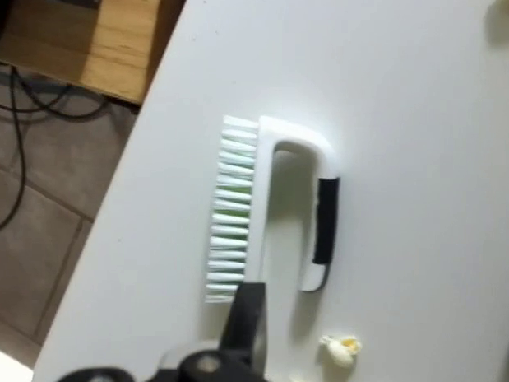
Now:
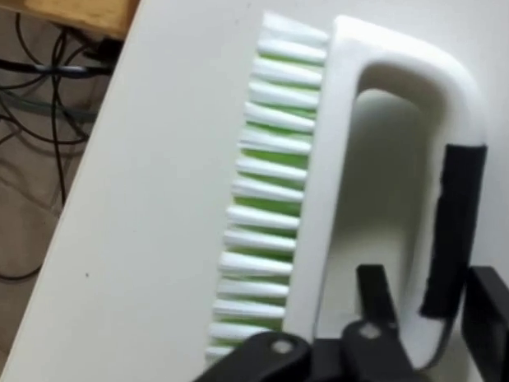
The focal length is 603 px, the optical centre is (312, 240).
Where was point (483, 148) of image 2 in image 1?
[337, 179]
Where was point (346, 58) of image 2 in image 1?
[266, 140]
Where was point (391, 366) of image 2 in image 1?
on the gripper
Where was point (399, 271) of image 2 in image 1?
[300, 239]
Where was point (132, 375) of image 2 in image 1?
[146, 299]
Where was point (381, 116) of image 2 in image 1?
[287, 157]
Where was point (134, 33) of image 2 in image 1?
[148, 104]
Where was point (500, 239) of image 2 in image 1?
[348, 223]
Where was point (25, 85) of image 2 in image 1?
out of view
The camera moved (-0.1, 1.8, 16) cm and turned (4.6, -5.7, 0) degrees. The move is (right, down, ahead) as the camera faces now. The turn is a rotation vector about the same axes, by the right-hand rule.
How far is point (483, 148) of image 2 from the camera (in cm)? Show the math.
Match in image 1: (337, 179)
Lens distortion: small
Corrected for the turn = (337, 179) rotated by (-4.6, 5.7, 0) degrees = (397, 227)
Parallax in x = 397 - 483 = -86 px
Pixels from centre = 397 - 312 = 85 px
Depth = (focal length * move right - pixels from centre * move ahead) / parallax = (603 * (-0.1) - 85 * 16) / (-86) = (-60.3 - 1360) / (-86) = -1420.3 / (-86) = 16.5 cm
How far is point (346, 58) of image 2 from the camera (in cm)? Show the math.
Match in image 1: (266, 140)
Lens distortion: small
Corrected for the turn = (266, 140) rotated by (-4.6, 5.7, 0) degrees = (326, 189)
Parallax in y = 189 - 58 = 131 px
Pixels from centre = 189 - 240 = -51 px
Depth = (focal length * move down - pixels from centre * move ahead) / parallax = (603 * 1.8 - (-51) * 16) / 131 = (1085.4 - (-816)) / 131 = 1901.4 / 131 = 14.5 cm
